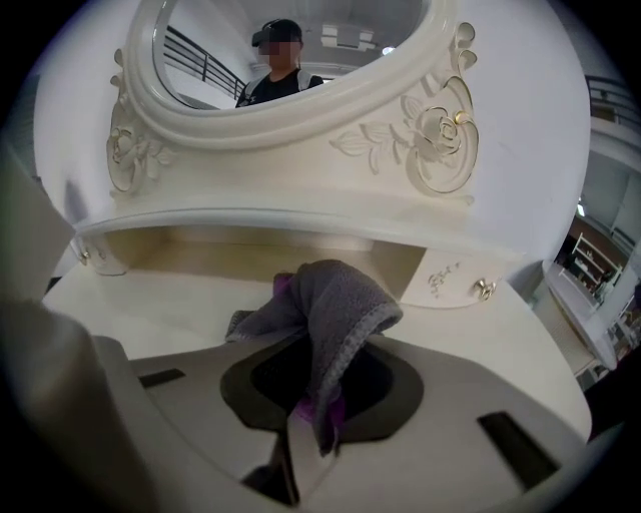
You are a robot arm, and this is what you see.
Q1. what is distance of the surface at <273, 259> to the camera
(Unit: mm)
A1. Looks like 196 mm.

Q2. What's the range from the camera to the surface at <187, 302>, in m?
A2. The depth is 0.124 m.

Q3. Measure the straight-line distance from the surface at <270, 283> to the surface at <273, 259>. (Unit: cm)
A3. About 4.4 cm, straight-line.

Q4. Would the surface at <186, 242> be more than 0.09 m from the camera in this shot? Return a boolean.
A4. True

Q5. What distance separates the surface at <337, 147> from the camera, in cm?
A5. It's 16.1 cm away.

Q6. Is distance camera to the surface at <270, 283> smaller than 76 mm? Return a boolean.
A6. False

